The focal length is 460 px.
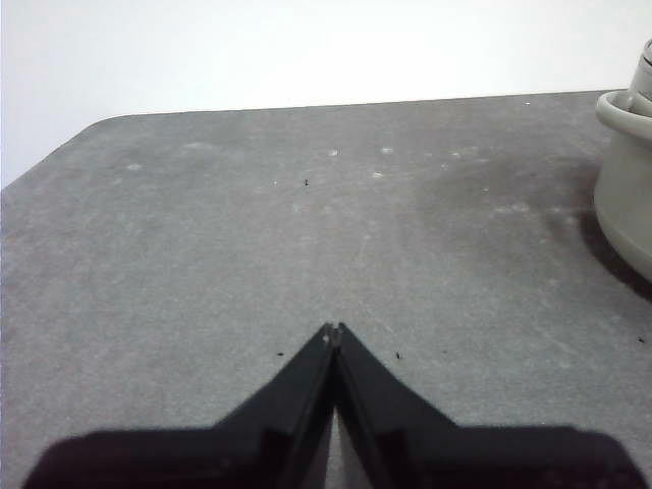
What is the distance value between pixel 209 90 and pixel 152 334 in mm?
497

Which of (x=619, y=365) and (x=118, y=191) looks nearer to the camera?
(x=619, y=365)

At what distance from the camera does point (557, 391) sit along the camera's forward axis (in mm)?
252

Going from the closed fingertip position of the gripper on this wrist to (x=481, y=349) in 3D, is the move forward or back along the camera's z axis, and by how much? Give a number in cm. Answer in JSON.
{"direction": "forward", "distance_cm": 15.6}

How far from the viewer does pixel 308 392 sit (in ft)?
0.295

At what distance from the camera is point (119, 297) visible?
33.9cm

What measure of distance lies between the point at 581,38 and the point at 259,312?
0.624 metres

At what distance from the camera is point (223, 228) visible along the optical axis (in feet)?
1.355

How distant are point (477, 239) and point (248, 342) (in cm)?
20.2

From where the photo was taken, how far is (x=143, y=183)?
0.504 metres

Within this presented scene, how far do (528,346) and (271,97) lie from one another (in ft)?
1.824

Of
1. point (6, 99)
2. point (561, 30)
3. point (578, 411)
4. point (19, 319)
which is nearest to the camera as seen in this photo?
point (578, 411)

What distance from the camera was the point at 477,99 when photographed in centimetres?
69.2

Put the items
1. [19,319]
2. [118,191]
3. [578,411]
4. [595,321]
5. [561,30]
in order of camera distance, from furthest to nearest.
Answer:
[561,30] → [118,191] → [19,319] → [595,321] → [578,411]

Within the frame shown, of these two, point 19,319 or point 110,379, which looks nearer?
point 110,379

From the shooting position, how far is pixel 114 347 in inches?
11.69

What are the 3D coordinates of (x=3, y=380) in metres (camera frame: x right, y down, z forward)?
(-0.199, 0.082, 0.279)

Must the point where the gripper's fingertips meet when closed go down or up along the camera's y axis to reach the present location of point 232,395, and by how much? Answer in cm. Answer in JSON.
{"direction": "down", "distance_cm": 5.5}

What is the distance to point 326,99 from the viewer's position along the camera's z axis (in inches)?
27.87

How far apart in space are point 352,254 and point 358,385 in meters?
0.278

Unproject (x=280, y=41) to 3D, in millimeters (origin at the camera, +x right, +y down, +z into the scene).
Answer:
(-76, -291, 663)

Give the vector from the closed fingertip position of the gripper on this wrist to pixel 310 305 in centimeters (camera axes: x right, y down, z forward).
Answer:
(-1.7, 1.2, 19.8)

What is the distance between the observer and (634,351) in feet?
0.893

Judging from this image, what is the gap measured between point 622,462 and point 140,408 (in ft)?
0.844

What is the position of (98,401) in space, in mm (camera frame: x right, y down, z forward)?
(-133, 89, 263)

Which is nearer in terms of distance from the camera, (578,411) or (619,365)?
(578,411)

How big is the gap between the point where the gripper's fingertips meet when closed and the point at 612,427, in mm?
187
